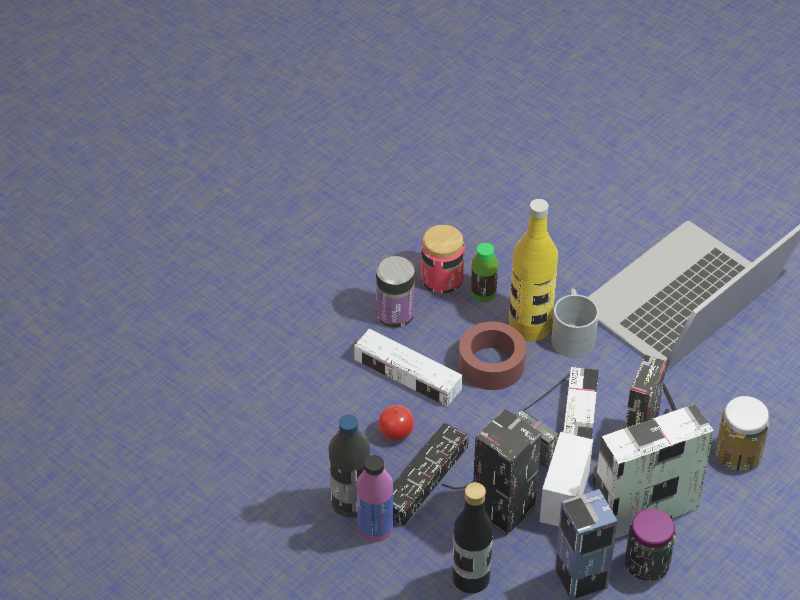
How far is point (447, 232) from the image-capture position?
11.189 ft

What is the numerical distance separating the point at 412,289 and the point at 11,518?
784 mm

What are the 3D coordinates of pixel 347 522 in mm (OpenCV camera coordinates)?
(-85, 361, 3126)

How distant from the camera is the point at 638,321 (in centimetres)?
339.7

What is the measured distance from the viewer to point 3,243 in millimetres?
3543

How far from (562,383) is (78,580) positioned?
2.904 ft

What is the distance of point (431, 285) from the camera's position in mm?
3445

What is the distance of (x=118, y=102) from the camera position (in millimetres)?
3798

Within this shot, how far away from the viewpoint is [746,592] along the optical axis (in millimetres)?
3036

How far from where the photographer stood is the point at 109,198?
11.877ft

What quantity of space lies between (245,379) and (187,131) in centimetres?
64.0

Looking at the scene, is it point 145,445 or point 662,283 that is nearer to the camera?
point 145,445

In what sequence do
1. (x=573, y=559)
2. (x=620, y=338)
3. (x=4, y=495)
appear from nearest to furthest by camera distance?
(x=573, y=559), (x=4, y=495), (x=620, y=338)

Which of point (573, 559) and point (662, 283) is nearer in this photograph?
point (573, 559)

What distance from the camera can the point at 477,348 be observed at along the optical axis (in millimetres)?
3362

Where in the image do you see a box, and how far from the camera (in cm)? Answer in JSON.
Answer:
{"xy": [585, 544], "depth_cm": 292.0}

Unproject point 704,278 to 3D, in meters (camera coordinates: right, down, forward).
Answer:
(0.547, -0.039, 3.467)

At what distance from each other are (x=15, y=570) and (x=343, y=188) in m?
0.996
